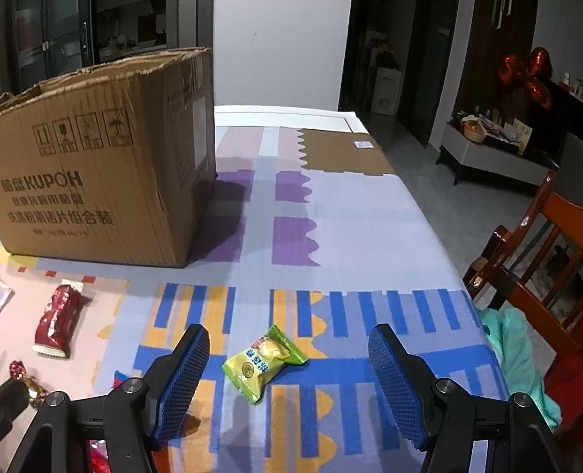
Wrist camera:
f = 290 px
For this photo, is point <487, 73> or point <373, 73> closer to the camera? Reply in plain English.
The nearer one is point <487, 73>.
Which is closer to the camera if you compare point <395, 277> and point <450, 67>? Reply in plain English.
Looks like point <395, 277>.
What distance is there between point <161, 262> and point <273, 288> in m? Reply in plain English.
0.089m
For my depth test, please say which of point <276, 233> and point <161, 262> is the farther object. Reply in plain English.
Point <276, 233>, by depth.
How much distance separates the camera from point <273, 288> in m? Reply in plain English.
Somewhere near 0.207m.
